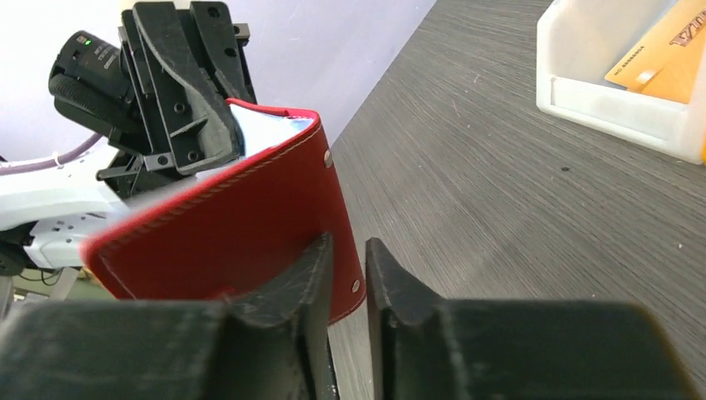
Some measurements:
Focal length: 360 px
Turning the image 90 degrees clockwise, in which half would the outer cover located at (199, 249) land, top or bottom? top
To drag the outer cover located at (199, 249) toward the middle of the image, which side of it do you hold, left or right? right
Which way should the gripper drift, left or right, to steer clear of the white bin located at (589, 29)? left
